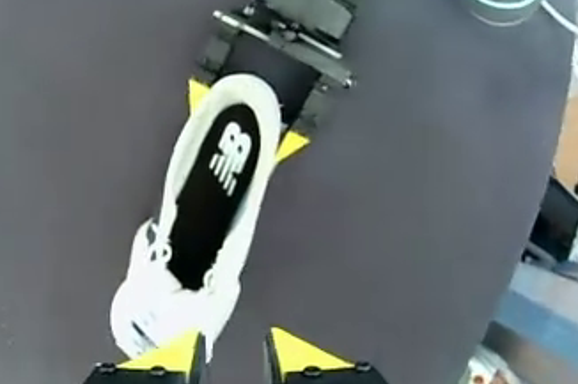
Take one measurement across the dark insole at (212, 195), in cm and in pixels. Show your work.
Real size ≈ 4.9 cm
Edge pixels: (185, 183), (237, 206)
Size in the image = √((237 - 185)² + (206 - 183)²) = 57 px
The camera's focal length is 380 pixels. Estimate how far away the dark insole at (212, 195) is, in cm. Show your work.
Distance = focal length · real size / size in the image = 380 · 4.9 / 57 = 32.7 cm
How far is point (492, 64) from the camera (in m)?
0.361
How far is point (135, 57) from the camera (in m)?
0.369
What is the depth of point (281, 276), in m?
0.378
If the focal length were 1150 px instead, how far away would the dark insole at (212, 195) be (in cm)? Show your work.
Distance = focal length · real size / size in the image = 1150 · 4.9 / 57 = 98.9 cm
